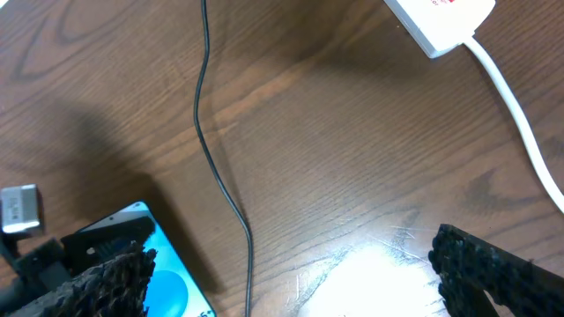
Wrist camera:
> How far left or right should I steer the arm to line up with the phone? Round it.
Left 11 centimetres
> What's the lateral misalignment of the white adapter near 441,22 relative to the jaws? Round it.
Right 14 centimetres
> Tool tip moves 31 centimetres along its heading. Still short of the phone afterwards? Answer yes or no.
No
> How far does the white adapter near 441,22 lie from the point of view of this shot? Round it.
25 centimetres
